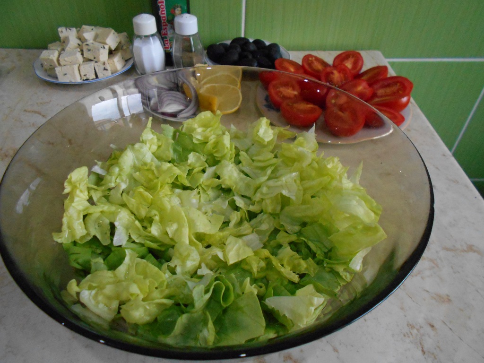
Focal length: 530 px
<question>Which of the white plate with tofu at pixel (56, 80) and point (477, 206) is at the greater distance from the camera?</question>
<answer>The white plate with tofu at pixel (56, 80)</answer>
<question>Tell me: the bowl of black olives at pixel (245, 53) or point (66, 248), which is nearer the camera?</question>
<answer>Point (66, 248)</answer>
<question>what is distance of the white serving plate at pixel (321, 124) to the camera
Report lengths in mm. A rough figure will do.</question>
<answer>704 mm</answer>
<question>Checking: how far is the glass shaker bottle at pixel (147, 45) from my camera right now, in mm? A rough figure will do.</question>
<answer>793 mm</answer>
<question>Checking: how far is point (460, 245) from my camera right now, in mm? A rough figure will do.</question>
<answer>616 mm</answer>
